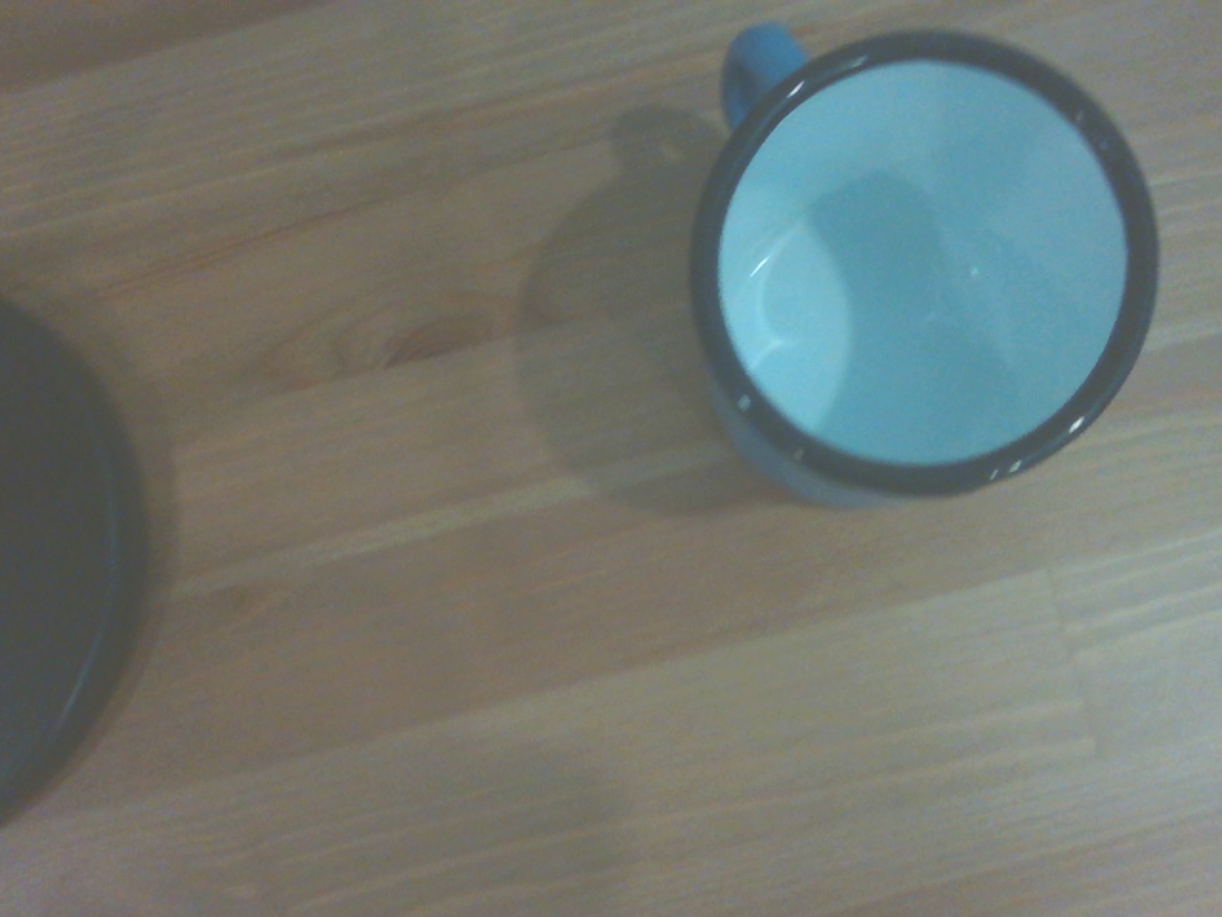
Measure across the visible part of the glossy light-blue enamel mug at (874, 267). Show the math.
Physical size ≈ 8.7 cm
Endpoints: (691, 260), (1155, 280)
Apparent size = √((1155 - 691)² + (280 - 260)²) = 464 px
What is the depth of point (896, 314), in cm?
29.8
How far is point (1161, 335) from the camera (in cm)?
30.2
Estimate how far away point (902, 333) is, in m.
0.298
